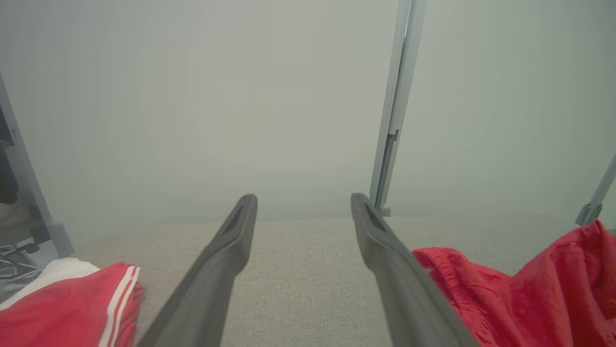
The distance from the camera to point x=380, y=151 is 75 cm.
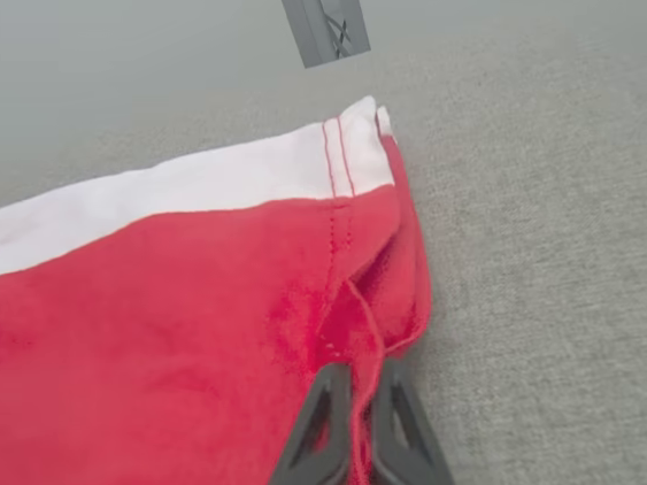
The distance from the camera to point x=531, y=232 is 15 cm.
